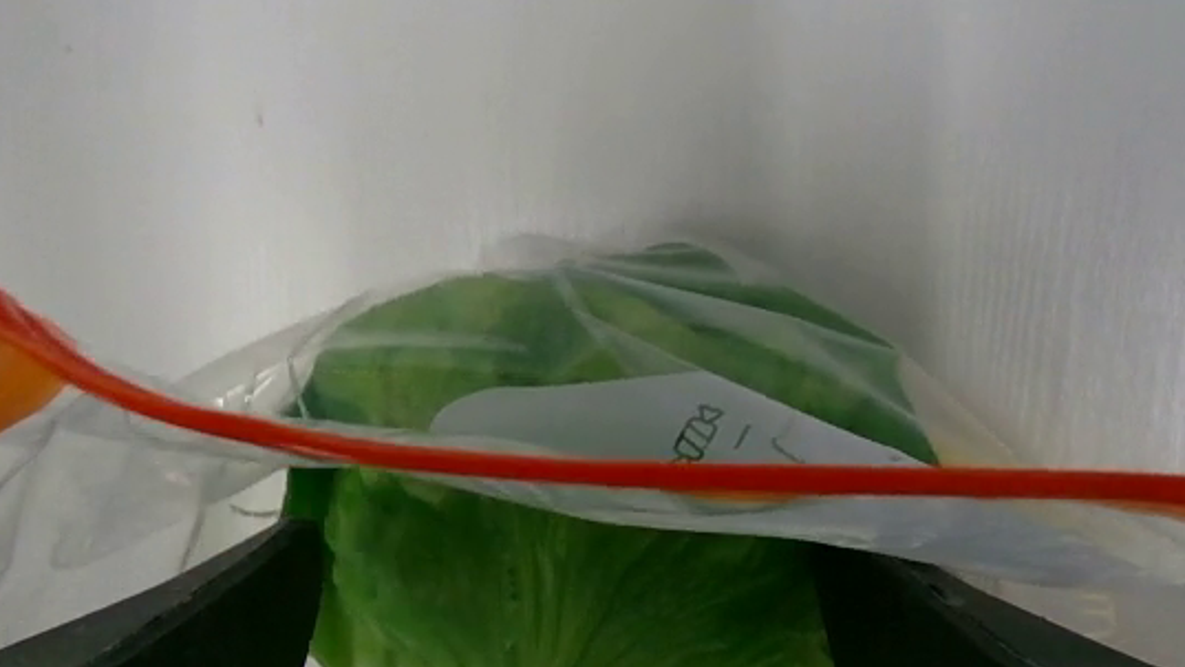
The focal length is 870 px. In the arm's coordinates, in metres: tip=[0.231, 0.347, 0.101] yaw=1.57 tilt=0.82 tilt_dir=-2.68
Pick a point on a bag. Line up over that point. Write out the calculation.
Bag: pixel (581, 498)
Where the gripper would land: (567, 535)
Offset right in the image ≈ 0.013 m
Offset up in the image ≈ 0.013 m
Image right, in the arm's axes = (cos(yaw), sin(yaw)) = (cos(1.57), sin(1.57)) = (0.001, 1.000)
Image up, in the arm's axes = (-sin(yaw), cos(yaw)) = (-1.000, 0.001)
Move = offset right · image right + offset up · image up = 0.013 · (0.001, 1.000) + 0.013 · (-1.000, 0.001) = (-0.013, 0.013) m
New position = tip + move = (0.231, 0.347) + (-0.013, 0.013) = (0.218, 0.360) m
Distance to move = √((-0.013)² + 0.013²) = 0.018 m
Lined up already (within 0.02 m)? 0.018 < 0.02, so yes
